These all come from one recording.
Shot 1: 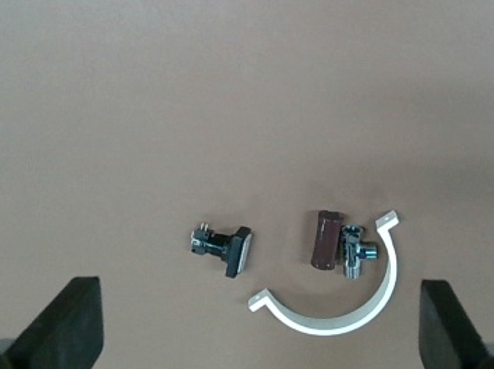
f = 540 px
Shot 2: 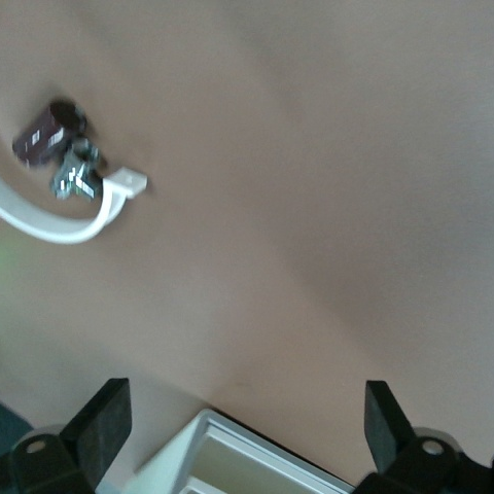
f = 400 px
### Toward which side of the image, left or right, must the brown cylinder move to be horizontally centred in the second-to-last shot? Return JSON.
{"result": "left"}

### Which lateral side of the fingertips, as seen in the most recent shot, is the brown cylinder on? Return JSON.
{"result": "left"}

